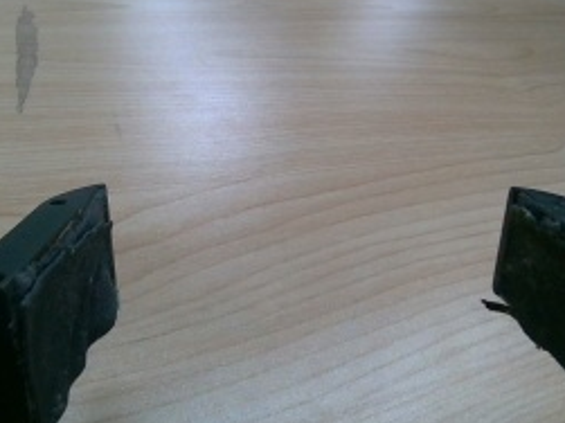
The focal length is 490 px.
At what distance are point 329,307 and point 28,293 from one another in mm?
99

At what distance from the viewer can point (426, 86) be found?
262mm

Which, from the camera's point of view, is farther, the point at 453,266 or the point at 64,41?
the point at 64,41

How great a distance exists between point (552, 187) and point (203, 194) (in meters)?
0.153

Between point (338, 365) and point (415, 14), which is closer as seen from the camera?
point (338, 365)

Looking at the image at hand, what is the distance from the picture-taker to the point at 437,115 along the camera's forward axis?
24.2 cm

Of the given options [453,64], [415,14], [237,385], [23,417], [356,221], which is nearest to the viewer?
[23,417]

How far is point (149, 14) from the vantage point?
10.19 inches

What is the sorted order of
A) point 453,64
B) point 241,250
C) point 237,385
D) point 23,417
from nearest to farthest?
point 23,417 → point 237,385 → point 241,250 → point 453,64

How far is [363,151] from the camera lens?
20.9 centimetres

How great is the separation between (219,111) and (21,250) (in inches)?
5.84

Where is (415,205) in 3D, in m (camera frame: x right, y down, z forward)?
(0.051, -0.002, 0.190)

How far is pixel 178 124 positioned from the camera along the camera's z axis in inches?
7.72

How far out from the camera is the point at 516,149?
235 millimetres

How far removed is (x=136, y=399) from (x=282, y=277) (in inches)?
2.20

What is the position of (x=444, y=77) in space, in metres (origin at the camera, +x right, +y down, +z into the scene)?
(0.089, -0.074, 0.273)

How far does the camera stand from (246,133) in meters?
0.201

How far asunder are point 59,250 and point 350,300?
0.099 m

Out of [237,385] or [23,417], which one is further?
[237,385]

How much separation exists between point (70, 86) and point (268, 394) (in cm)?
15.1

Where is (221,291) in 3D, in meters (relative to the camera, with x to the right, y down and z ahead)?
(-0.018, 0.024, 0.144)

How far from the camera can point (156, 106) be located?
20.2 cm

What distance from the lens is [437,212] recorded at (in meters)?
0.190
